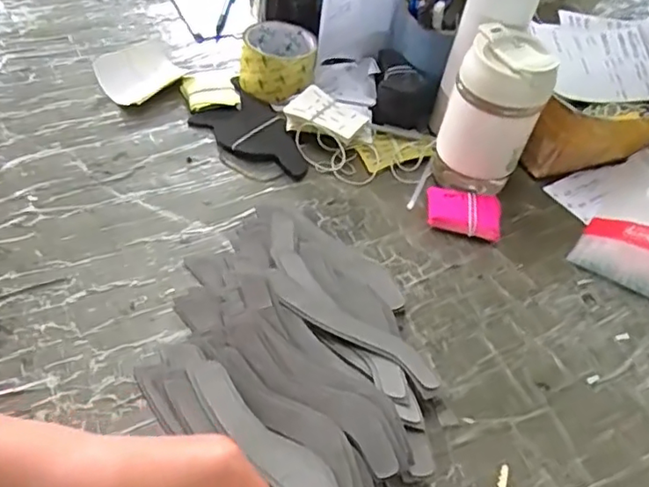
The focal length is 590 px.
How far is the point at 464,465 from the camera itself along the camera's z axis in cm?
43.7

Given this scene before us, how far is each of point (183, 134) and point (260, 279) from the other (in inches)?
9.56

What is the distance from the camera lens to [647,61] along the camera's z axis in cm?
68.2

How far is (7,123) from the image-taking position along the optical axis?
24.29 inches

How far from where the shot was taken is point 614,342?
525 mm

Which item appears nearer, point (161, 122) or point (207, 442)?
point (207, 442)

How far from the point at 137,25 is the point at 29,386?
1.739 feet

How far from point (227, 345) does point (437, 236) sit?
0.789 ft

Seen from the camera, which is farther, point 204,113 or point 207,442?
point 204,113

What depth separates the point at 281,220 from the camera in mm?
539

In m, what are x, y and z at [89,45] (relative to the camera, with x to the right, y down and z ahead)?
(-0.302, -0.254, 0.734)

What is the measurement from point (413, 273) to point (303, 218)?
0.369 ft

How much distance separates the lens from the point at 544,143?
24.56 inches

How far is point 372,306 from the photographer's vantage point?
49.5 centimetres

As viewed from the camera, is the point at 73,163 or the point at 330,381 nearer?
the point at 330,381

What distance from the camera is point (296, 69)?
657mm

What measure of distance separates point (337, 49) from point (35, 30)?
397mm

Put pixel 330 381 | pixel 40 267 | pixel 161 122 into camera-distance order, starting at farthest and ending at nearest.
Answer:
1. pixel 161 122
2. pixel 40 267
3. pixel 330 381

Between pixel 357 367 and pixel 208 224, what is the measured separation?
0.672ft

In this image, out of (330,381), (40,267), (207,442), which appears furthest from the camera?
(40,267)

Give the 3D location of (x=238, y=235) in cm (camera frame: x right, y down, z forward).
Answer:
(-8.0, -0.8, 54.7)

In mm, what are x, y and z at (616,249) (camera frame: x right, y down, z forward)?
(270, 5, 573)

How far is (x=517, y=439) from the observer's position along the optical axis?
455 millimetres
